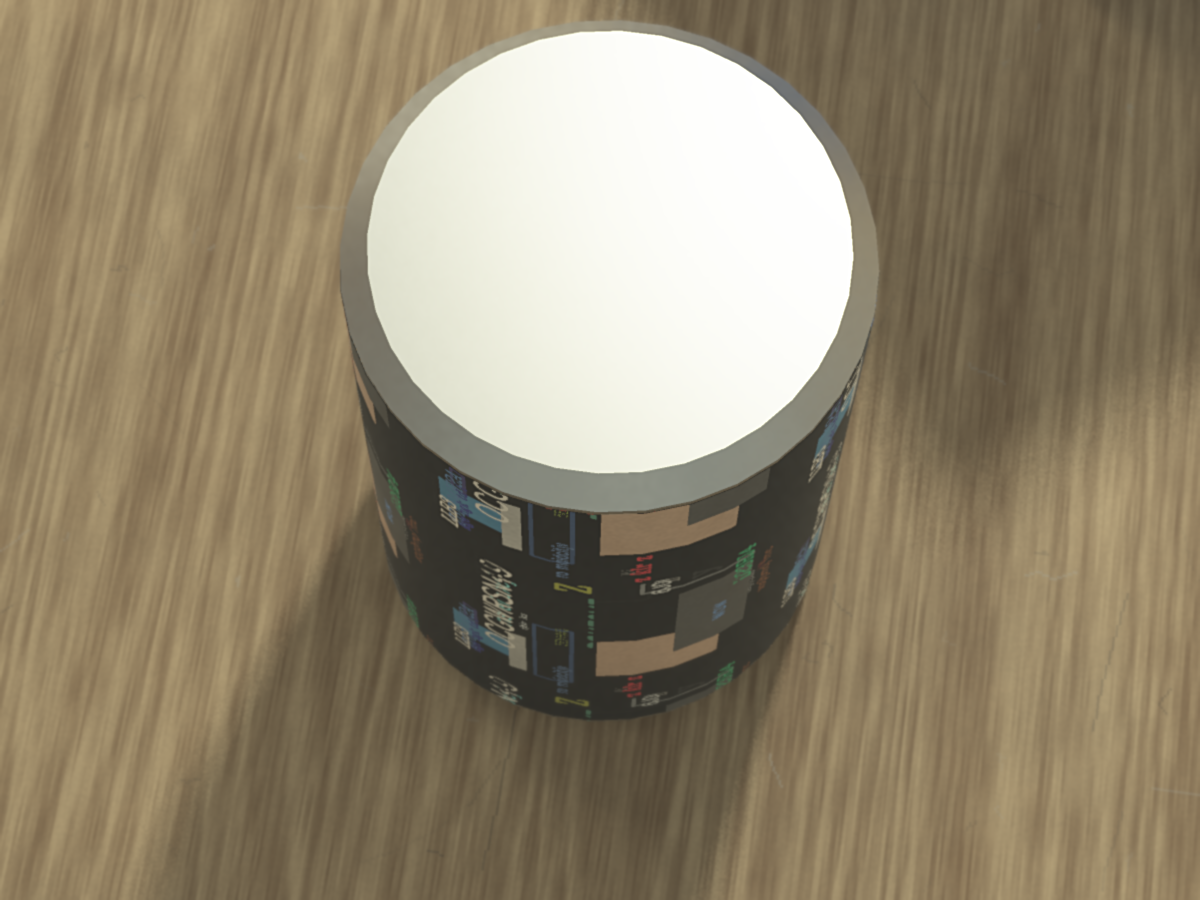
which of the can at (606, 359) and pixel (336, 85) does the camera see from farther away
pixel (336, 85)
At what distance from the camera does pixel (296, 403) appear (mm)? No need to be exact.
519 millimetres
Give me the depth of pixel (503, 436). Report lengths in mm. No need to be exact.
399 millimetres
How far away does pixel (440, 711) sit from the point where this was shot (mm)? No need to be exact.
500 millimetres
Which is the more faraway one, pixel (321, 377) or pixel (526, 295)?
pixel (321, 377)
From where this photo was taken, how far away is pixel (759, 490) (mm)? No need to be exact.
410 millimetres
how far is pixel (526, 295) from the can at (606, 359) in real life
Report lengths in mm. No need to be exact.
14 millimetres
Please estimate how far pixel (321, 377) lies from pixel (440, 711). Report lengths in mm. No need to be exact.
64 millimetres
